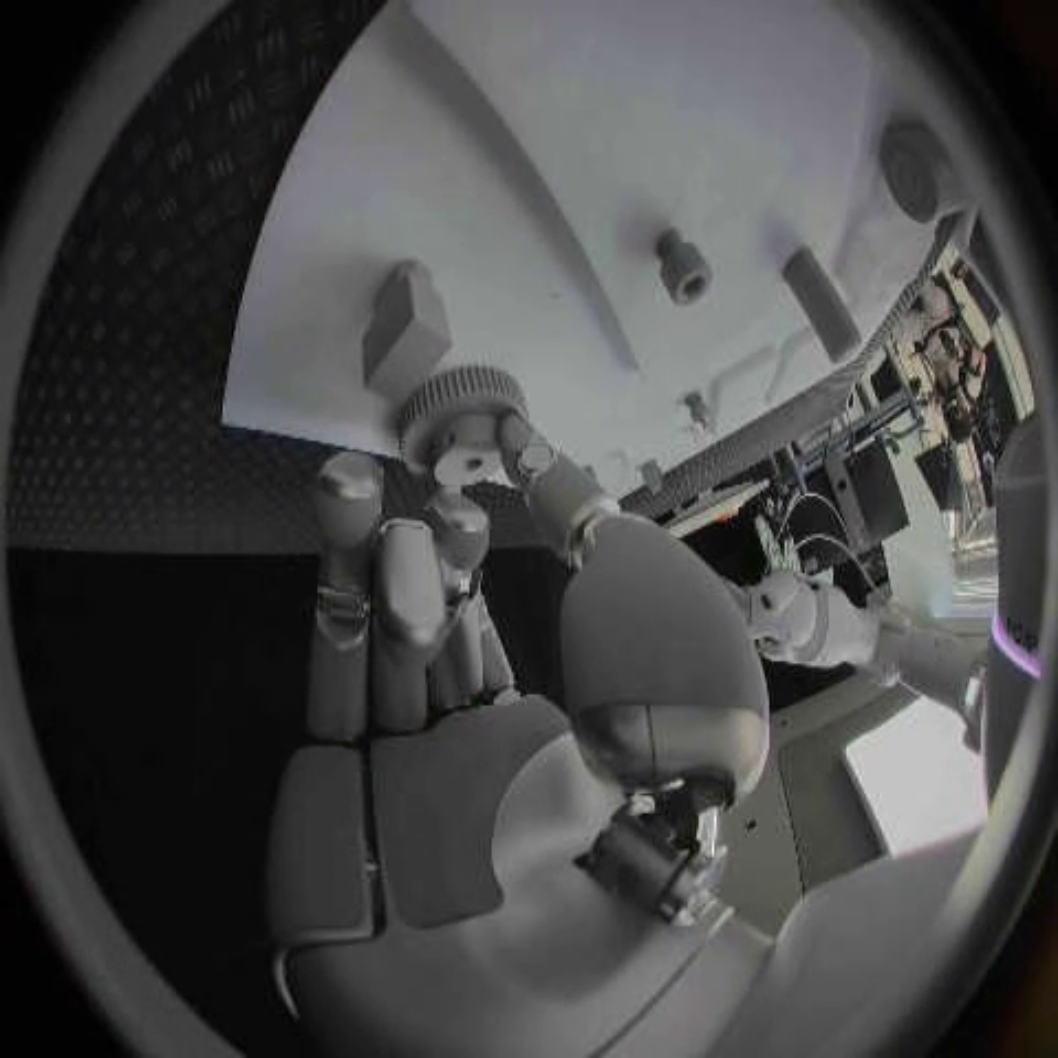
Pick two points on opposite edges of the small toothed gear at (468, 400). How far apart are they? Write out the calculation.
True size ≈ 4.8 cm
Edges: (400, 440), (509, 377)
Apparent size = √((509 − 400)² + (440 − 377)²) = 126 px
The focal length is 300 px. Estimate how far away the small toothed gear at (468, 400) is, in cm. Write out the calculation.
Distance = focal length × true size / apparent size = 300 × 4.8 / 126 = 11.4 cm
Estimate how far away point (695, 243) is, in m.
0.067
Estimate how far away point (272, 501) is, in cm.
12.8
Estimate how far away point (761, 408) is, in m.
0.253
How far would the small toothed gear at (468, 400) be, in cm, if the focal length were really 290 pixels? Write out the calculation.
Distance = focal length × true size / apparent size = 290 × 4.8 / 126 = 11.0 cm
